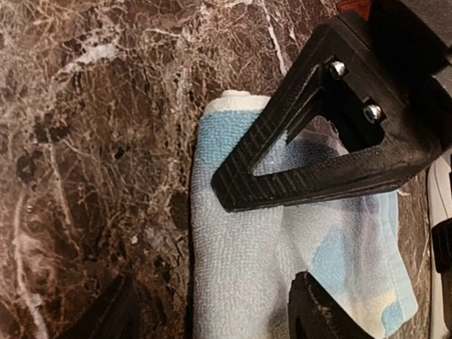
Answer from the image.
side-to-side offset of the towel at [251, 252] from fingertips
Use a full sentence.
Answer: To line the gripper up with the towel at [251, 252], it needs to move 15 millimetres right.
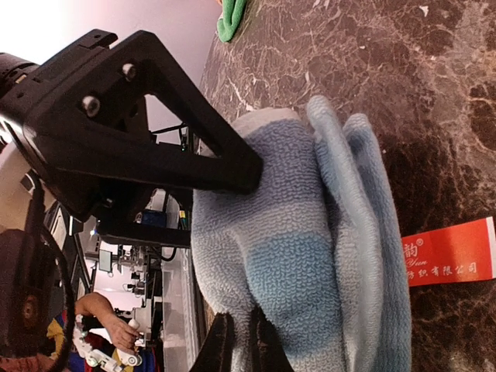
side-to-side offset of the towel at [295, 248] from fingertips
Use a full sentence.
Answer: To line the gripper up with the towel at [295, 248], it needs to move 16 millimetres right.
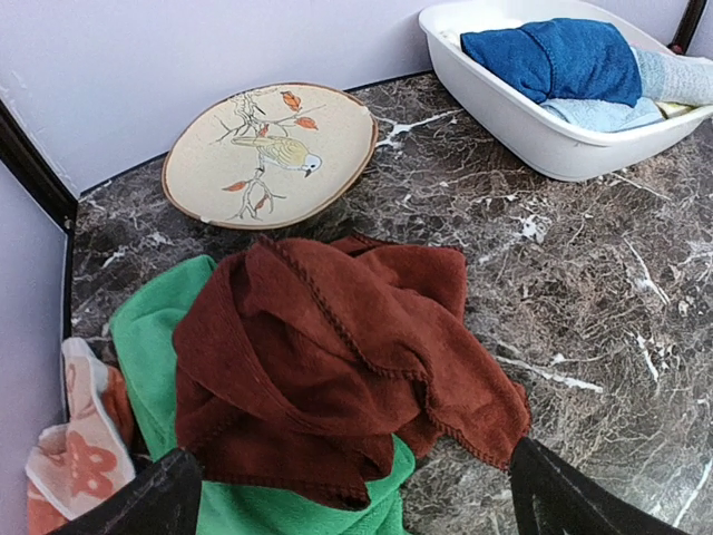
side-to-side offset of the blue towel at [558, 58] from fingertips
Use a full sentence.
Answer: To line the gripper up with the blue towel at [558, 58], it needs to move 178 millimetres right.
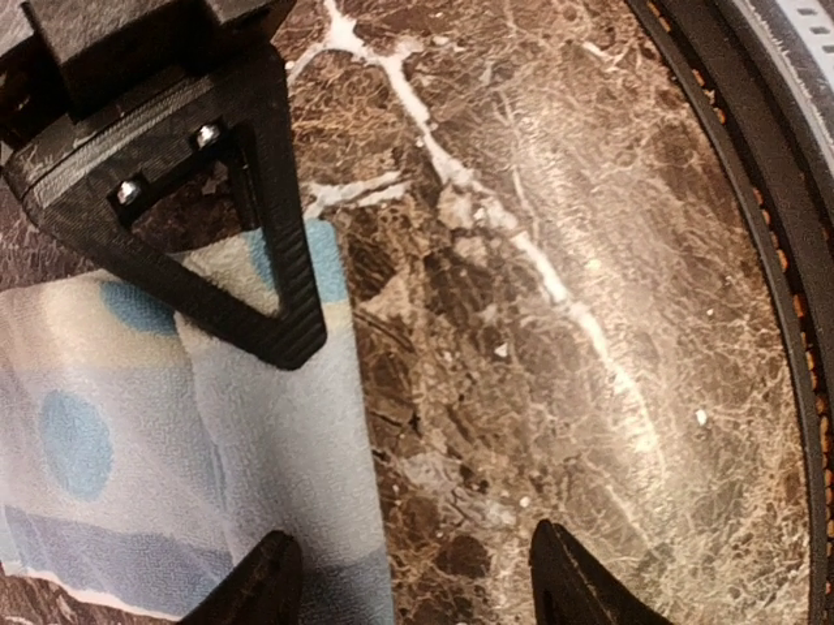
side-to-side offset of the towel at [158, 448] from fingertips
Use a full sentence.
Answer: To line the gripper up with the towel at [158, 448], it needs to move 82 millimetres left.
